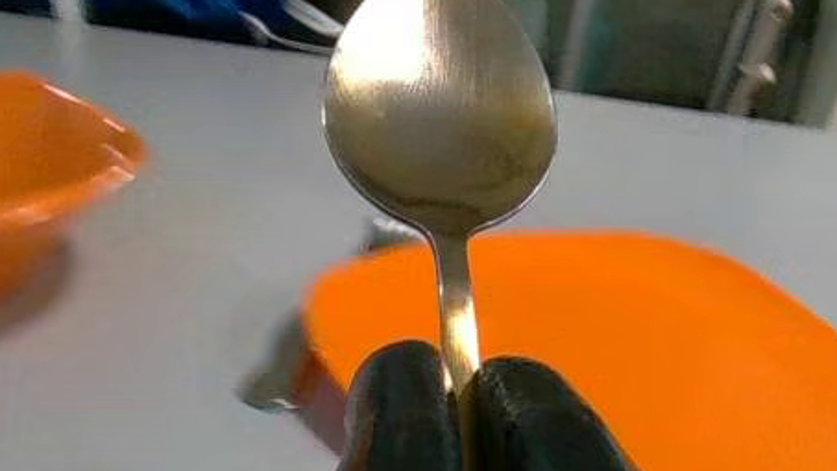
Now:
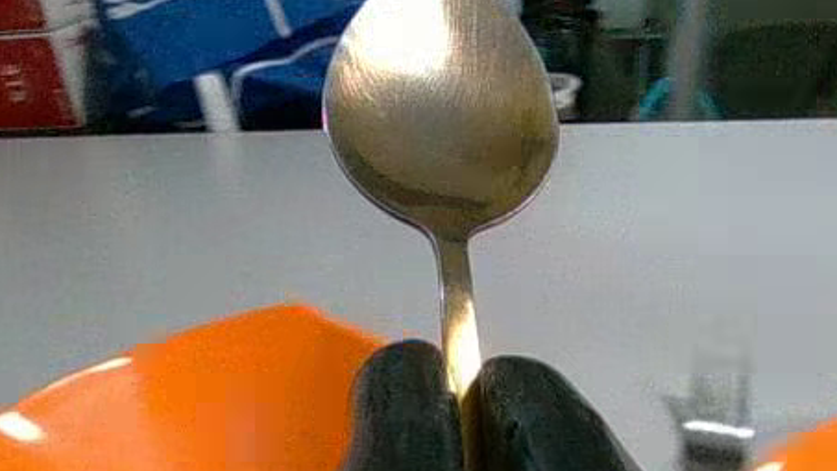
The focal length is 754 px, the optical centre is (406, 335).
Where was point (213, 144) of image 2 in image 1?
[59, 33]
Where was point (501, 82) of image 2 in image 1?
moved
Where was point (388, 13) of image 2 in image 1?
moved
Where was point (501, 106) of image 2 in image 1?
moved
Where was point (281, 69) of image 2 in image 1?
out of view
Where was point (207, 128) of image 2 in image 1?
[54, 15]
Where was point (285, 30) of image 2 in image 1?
out of view
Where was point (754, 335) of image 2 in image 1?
hidden
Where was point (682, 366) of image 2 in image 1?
hidden
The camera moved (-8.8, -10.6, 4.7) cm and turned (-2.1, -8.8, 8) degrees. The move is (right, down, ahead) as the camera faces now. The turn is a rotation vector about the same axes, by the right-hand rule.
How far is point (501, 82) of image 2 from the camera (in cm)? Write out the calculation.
Match in image 1: it moved, so can't triangulate
Estimated depth ≈ 13.2 cm
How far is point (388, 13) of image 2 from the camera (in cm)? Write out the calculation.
Match in image 1: it moved, so can't triangulate
Estimated depth ≈ 13.3 cm
